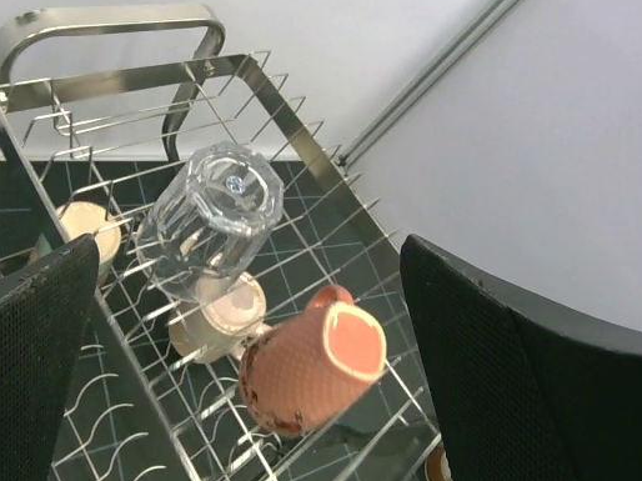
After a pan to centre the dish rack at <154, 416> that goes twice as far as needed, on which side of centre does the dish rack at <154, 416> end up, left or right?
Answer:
right
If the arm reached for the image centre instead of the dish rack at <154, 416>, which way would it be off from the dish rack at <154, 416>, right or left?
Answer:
right
